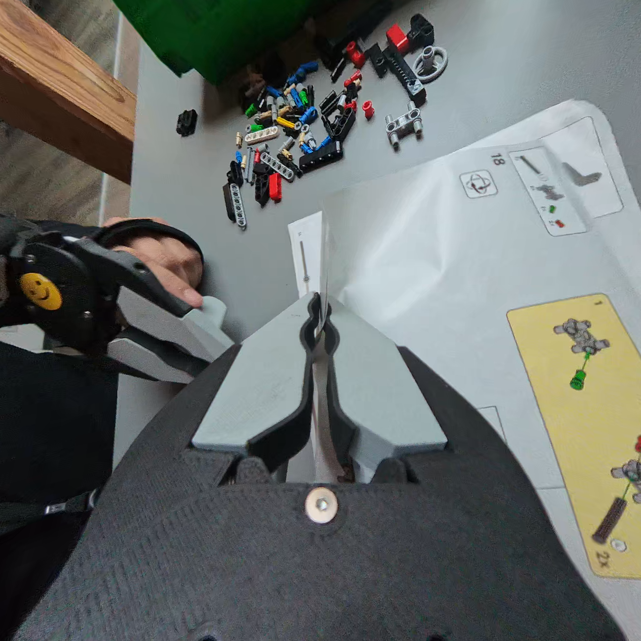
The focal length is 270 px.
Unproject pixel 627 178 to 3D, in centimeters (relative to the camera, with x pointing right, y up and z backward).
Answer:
(15.5, 7.2, -13.6)

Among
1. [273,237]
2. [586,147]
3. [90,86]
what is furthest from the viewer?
[90,86]

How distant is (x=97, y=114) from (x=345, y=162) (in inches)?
32.13

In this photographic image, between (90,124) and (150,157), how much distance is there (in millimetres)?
543

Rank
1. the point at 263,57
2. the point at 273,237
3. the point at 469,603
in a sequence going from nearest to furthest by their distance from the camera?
the point at 469,603
the point at 273,237
the point at 263,57

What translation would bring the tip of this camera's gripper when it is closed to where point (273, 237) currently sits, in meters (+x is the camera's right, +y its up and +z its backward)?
(-0.041, 0.059, -0.086)

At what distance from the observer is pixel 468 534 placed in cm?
4.6

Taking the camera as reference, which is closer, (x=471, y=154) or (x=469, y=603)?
(x=469, y=603)

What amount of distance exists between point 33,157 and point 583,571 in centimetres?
422.6

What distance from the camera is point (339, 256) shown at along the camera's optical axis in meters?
0.191

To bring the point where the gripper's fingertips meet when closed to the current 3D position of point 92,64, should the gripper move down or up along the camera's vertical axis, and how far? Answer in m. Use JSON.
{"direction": "up", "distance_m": 0.622}

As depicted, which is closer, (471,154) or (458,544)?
(458,544)

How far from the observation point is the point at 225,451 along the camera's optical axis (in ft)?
0.207

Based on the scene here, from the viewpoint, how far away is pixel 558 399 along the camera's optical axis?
0.134m

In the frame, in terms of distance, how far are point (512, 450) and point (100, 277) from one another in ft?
0.833

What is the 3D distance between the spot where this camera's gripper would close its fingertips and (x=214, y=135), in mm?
262

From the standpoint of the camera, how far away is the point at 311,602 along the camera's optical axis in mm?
39

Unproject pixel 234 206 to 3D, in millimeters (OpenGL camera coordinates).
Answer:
(-82, 109, -256)

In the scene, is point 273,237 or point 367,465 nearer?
point 367,465

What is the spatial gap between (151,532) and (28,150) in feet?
14.182

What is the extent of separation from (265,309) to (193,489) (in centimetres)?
18.5

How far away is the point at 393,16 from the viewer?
0.210 m

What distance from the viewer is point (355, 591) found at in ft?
0.132

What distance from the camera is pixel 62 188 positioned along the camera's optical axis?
227.3cm

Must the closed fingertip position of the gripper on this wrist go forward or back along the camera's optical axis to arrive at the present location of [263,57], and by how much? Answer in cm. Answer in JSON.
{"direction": "forward", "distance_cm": 11.6}

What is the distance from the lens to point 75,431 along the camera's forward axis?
0.346m

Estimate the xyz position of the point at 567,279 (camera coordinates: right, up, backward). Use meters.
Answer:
(0.129, 0.022, -0.140)
